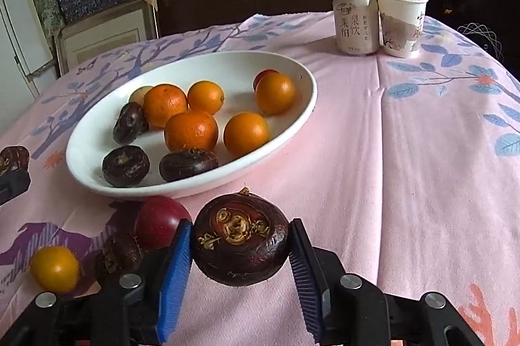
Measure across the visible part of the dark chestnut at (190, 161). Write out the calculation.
Physical size ≈ 4.1 cm
Endpoints: (159, 169), (216, 156)
Size in the image = √((216 − 159)² + (169 − 156)²) = 58 px
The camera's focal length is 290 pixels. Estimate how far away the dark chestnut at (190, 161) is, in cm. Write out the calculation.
Distance = focal length × physical size / size in the image = 290 × 4.1 / 58 = 20.5 cm
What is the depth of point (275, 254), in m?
0.10
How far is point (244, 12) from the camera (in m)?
1.08
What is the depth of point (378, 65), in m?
0.33
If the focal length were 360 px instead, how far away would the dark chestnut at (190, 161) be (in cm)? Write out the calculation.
Distance = focal length × physical size / size in the image = 360 × 4.1 / 58 = 25.4 cm
